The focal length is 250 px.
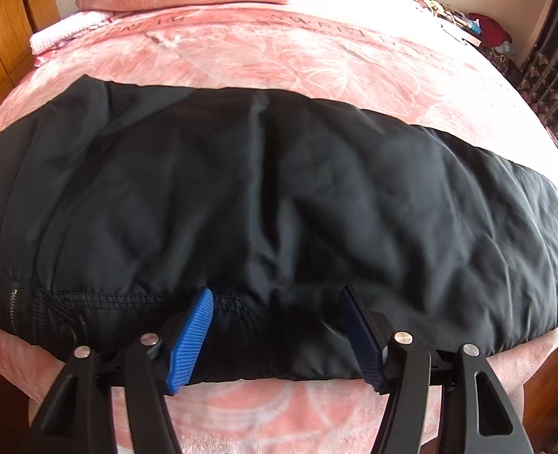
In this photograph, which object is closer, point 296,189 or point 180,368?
point 180,368

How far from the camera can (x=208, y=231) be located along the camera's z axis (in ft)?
0.395

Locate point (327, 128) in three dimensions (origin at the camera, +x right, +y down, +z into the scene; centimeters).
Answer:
(2.8, -5.6, 13.3)

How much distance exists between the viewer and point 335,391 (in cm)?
11.6

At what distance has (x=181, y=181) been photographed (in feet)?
0.418

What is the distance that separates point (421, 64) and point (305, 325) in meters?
0.460

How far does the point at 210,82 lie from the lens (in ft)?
0.738

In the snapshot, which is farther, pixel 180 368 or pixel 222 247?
pixel 222 247

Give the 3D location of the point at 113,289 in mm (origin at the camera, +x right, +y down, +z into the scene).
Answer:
(-86, 33, 106)

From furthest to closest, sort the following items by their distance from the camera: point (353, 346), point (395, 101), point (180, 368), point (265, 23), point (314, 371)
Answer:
point (265, 23) > point (395, 101) > point (314, 371) > point (353, 346) > point (180, 368)

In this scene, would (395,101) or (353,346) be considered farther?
(395,101)

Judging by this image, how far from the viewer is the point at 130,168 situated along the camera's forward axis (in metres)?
0.127

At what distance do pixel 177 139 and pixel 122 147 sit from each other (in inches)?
1.69

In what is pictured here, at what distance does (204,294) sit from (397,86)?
0.330 m

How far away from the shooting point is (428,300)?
11.6 centimetres

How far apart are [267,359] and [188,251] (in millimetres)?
67

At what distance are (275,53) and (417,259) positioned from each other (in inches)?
11.49

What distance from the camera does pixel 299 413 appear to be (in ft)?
0.360

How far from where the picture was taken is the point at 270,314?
0.114 meters

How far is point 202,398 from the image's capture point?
109mm

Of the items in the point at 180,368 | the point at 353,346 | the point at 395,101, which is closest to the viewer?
the point at 180,368

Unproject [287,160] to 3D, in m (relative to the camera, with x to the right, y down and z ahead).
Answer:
(0.005, -0.036, 0.128)

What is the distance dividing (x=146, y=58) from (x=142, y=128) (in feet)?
0.750
